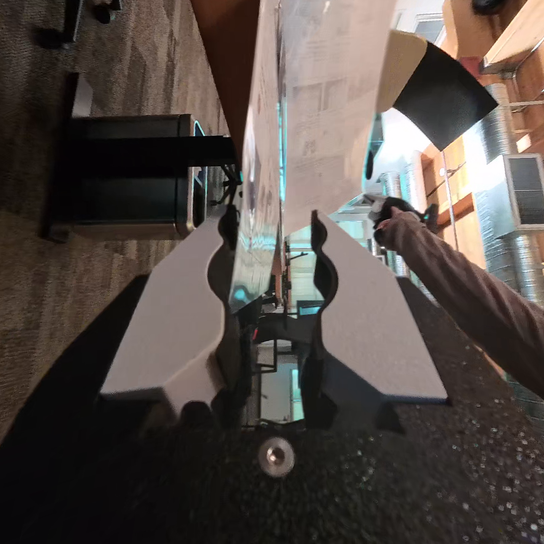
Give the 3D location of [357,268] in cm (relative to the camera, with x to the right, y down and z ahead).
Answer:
(2.7, -0.2, 9.7)

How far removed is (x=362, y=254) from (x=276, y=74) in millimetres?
110

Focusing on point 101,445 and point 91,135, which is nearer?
point 101,445

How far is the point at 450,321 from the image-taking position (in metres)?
0.080

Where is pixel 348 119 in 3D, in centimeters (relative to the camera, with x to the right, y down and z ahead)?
(6.4, -12.8, 24.4)

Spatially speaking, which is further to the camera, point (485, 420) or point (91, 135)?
point (91, 135)

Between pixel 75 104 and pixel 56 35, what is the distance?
0.180 metres

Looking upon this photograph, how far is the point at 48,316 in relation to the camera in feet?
2.994

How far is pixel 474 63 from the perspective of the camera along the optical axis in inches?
140.26

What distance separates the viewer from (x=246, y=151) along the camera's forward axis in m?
0.102

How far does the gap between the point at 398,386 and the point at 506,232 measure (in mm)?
3224

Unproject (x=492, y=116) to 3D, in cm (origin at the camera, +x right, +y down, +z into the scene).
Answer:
(210.0, -149.1, 277.6)

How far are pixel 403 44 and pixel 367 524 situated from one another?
0.949 metres

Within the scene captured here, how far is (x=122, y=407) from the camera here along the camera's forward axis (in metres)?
0.063

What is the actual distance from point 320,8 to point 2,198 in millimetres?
885

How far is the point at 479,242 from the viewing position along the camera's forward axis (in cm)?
439.4

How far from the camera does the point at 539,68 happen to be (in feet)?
10.259

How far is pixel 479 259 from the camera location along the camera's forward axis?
4364mm

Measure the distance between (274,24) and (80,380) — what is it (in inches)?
6.58

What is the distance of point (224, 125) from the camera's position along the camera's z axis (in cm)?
342.9
